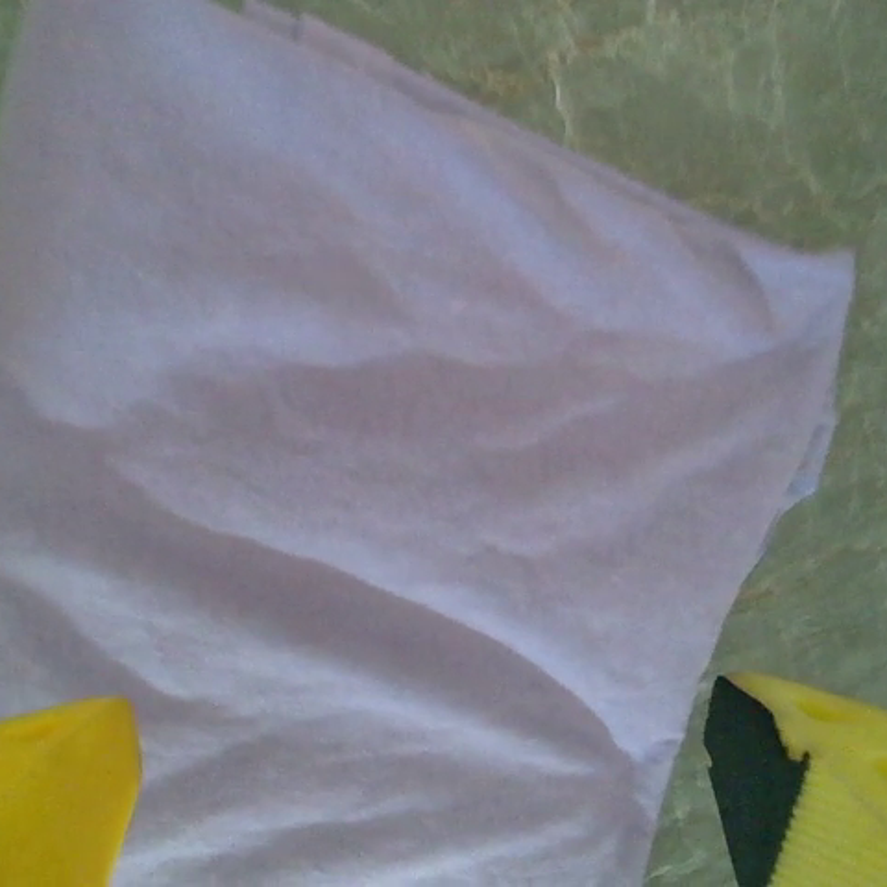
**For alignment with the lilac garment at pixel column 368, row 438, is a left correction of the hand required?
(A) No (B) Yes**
(B) Yes

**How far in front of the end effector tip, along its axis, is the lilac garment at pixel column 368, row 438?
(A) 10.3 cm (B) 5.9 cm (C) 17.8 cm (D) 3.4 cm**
(A) 10.3 cm

